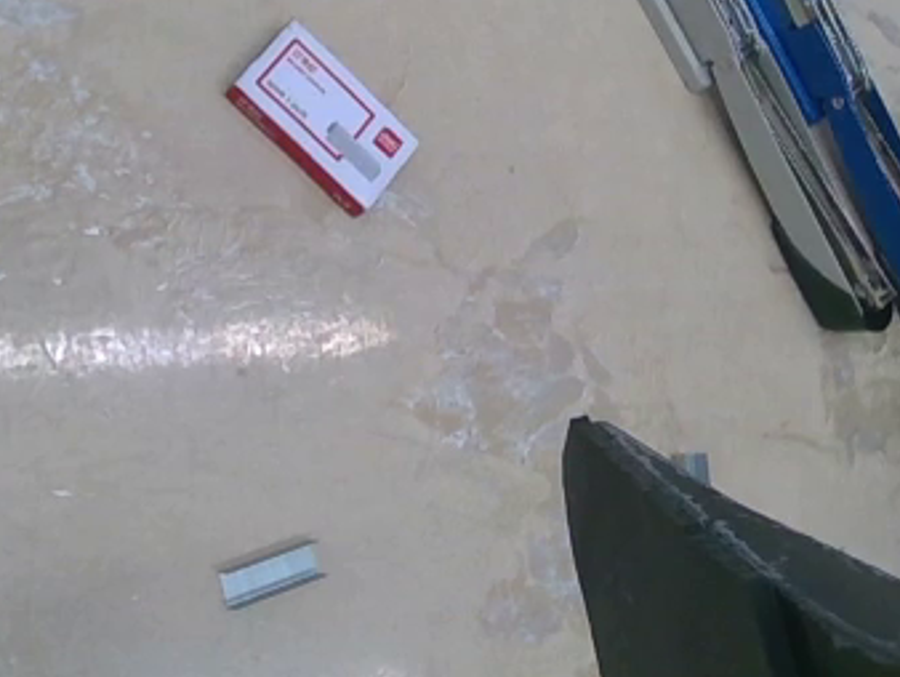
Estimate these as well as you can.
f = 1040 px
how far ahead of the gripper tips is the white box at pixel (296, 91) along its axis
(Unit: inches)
Close to 8.9 inches.
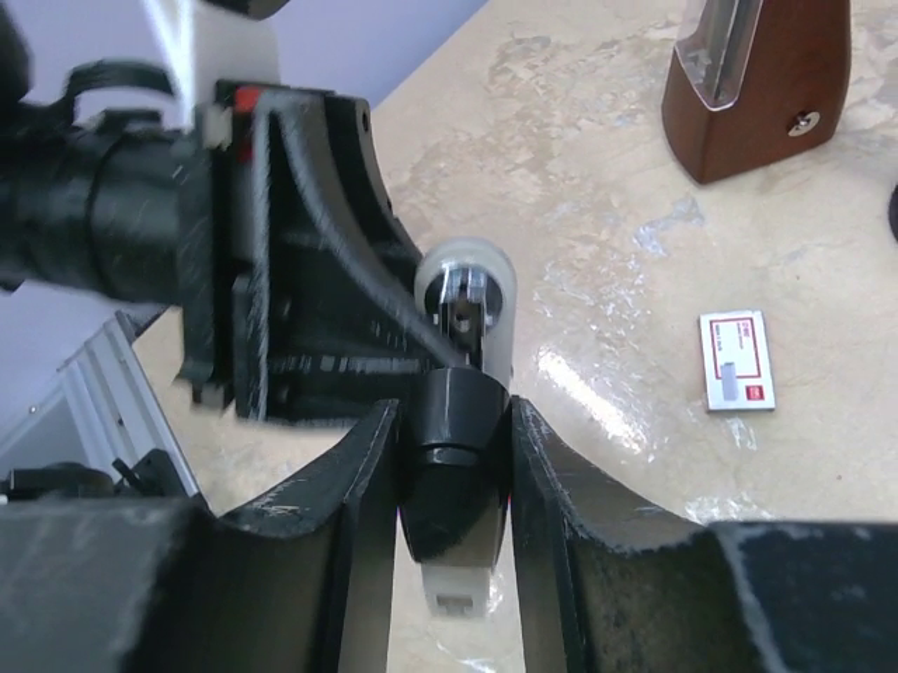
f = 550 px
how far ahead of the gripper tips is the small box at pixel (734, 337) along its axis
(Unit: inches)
Close to 6.1 inches.
